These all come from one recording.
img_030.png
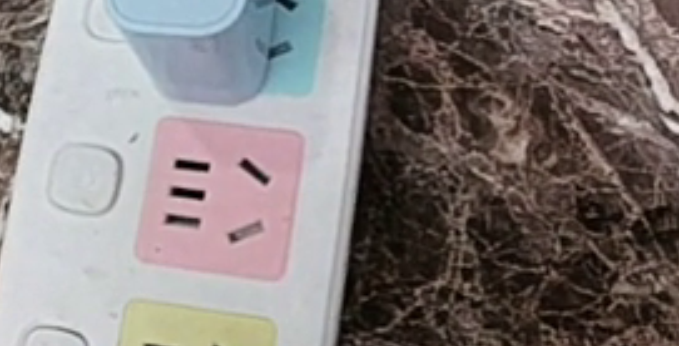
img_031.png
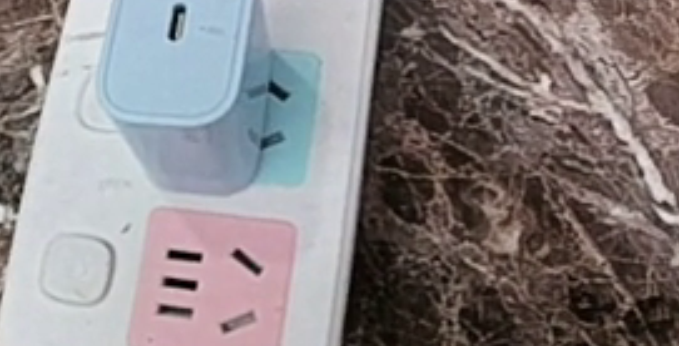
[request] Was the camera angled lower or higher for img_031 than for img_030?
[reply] higher
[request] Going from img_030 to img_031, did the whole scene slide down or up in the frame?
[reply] down
